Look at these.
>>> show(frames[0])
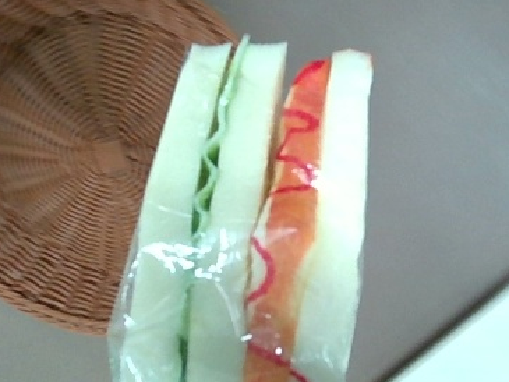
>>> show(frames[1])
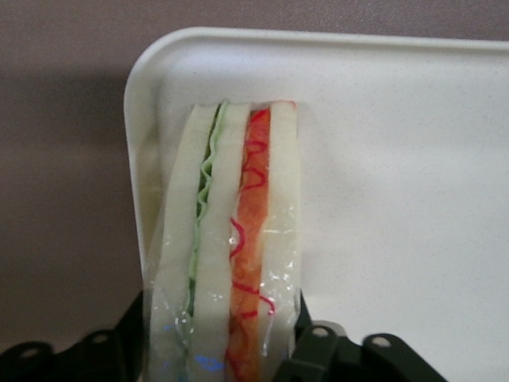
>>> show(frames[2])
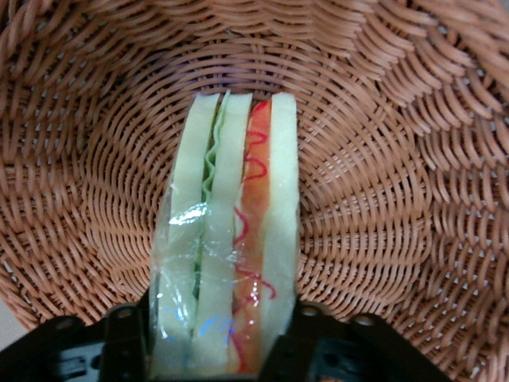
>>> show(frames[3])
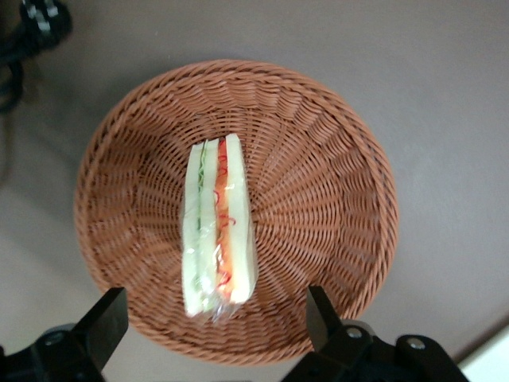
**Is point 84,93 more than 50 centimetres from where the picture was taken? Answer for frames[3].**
No.

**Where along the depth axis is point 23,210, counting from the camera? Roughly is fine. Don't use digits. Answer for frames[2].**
Eighteen centimetres.

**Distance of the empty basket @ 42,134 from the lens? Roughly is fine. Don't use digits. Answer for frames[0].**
Forty-six centimetres.

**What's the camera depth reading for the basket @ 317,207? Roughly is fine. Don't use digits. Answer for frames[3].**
Thirty-one centimetres.

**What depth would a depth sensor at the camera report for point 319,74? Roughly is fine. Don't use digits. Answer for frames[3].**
Twenty-nine centimetres.

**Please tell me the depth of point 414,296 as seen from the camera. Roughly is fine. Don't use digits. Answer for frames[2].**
Eighteen centimetres.

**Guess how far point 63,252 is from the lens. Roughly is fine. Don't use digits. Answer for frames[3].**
Thirty-five centimetres.

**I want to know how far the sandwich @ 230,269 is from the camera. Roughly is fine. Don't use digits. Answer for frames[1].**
Twelve centimetres.

